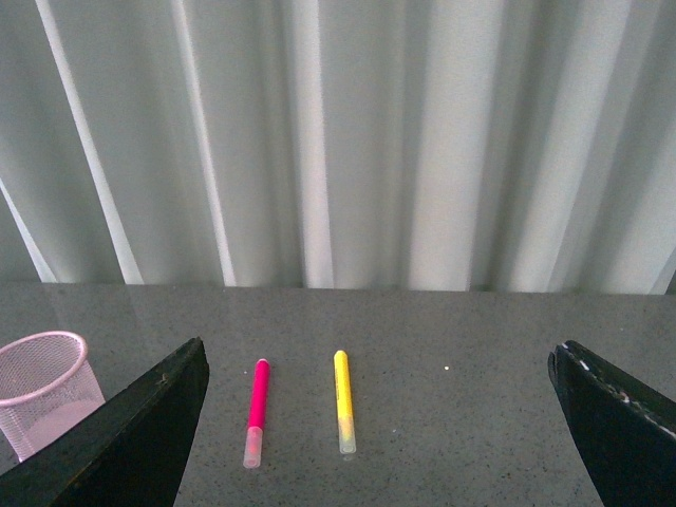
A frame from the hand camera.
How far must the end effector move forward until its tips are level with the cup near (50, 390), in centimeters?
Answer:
15.8 cm
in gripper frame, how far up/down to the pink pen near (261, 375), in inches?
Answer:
down by 11.2 in
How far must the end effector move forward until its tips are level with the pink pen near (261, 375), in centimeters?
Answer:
27.0 cm
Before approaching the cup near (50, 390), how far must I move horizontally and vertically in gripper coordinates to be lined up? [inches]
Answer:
left by 9.4 in / down by 7.4 in
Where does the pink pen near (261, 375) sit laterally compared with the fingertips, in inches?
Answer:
left by 3.8 in
